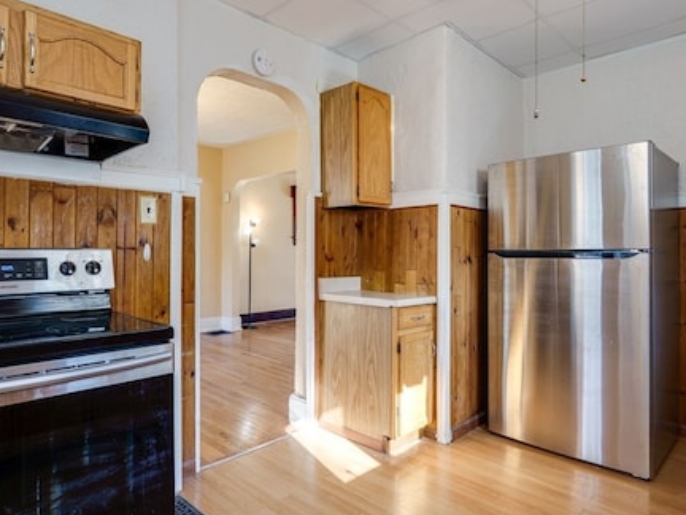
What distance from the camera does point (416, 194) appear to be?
117 inches

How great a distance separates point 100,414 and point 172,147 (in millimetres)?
1287

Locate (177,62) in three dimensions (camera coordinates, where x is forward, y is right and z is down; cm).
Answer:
(215, -83, -97)

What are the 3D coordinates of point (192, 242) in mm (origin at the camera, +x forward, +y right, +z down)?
(2281, -790, -78)

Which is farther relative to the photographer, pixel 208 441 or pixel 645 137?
pixel 645 137

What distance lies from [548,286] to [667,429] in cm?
106

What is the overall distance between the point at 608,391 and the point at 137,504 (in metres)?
2.34

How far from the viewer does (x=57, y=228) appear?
1703 mm

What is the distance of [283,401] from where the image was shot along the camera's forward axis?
11.5 feet

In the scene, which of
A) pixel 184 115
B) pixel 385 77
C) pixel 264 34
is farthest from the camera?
pixel 385 77

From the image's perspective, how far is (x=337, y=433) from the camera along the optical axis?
115 inches

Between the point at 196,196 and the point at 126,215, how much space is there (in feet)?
1.38

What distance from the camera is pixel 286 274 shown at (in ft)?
25.2

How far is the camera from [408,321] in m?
2.71

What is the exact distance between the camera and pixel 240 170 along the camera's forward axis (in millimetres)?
6289

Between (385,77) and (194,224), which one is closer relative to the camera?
(194,224)

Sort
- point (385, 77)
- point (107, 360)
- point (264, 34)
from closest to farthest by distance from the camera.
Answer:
point (107, 360)
point (264, 34)
point (385, 77)

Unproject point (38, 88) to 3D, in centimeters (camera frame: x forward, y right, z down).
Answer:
(137, -100, -55)

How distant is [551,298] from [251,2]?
2.36m

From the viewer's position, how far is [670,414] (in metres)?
2.87

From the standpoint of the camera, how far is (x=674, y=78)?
125 inches

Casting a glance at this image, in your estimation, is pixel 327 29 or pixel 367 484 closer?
pixel 367 484

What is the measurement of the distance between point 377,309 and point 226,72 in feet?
5.35
